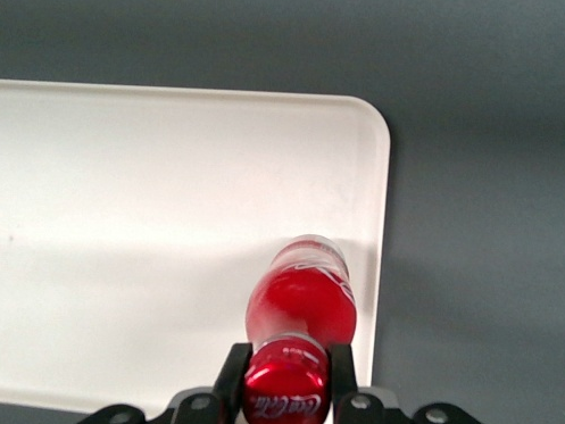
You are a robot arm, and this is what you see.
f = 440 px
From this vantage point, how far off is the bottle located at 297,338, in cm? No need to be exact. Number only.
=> 14
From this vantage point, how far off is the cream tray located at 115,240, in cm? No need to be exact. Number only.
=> 37
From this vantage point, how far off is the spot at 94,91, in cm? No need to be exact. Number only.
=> 36
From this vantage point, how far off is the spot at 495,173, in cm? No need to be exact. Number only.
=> 32
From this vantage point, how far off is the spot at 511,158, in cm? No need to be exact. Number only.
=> 32
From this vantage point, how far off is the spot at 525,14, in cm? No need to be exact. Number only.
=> 31
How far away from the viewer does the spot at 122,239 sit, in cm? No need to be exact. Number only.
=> 36
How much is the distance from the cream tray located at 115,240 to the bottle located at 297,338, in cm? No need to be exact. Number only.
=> 27
